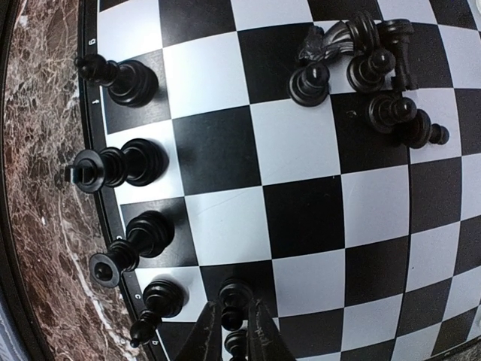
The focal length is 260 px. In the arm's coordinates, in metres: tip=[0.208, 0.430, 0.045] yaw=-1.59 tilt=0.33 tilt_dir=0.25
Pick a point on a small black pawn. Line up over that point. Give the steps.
Small black pawn: at (303, 79)
Where the gripper would land: (234, 311)
Offset right in the image ~ 0.022 m
Offset up in the image ~ 0.085 m
Image right, in the arm's axes = (cos(yaw), sin(yaw)) = (cos(-1.59), sin(-1.59)) = (-0.019, -1.000)
Image up, in the arm's axes = (-sin(yaw), cos(yaw)) = (1.000, -0.019)
Move = offset right * image right + offset up * image up = 0.022 * (-0.019, -1.000) + 0.085 * (1.000, -0.019) = (0.085, -0.024) m
Goal = tip + move = (0.208, 0.430) + (0.085, -0.024) = (0.293, 0.406) m
Distance to move = sqrt(0.085**2 + (-0.024)**2) = 0.088 m
Lined up before the move (within 0.02 m)? 0.088 >= 0.02, so no
